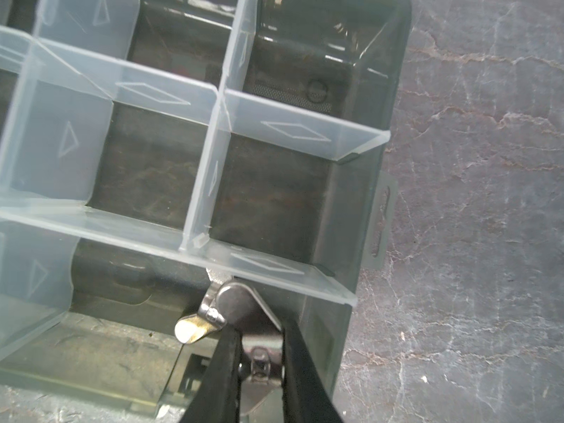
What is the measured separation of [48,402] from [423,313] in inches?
9.41

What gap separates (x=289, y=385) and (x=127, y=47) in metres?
0.180

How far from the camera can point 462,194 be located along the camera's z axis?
0.171 meters

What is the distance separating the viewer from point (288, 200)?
0.151 metres

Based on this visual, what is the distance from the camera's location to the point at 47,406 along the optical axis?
0.134 m

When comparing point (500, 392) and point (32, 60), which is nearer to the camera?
point (32, 60)

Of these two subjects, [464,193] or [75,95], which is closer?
[75,95]

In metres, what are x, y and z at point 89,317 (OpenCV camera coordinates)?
(-0.114, 0.059, 0.133)

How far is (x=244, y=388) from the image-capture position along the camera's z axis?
0.063 metres

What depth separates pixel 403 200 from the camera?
6.50 inches

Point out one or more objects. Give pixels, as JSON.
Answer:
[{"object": "clear divider", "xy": [259, 262]}, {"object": "wing nut", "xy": [222, 309]}]

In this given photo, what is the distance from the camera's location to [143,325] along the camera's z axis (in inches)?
5.38

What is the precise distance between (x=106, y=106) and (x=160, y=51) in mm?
46

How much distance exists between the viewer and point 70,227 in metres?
0.083

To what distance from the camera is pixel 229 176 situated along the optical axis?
145 mm

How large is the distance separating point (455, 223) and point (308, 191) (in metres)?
0.103

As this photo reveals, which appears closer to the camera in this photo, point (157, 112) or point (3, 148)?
point (3, 148)

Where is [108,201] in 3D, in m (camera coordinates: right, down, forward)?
(-0.106, -0.006, 0.135)
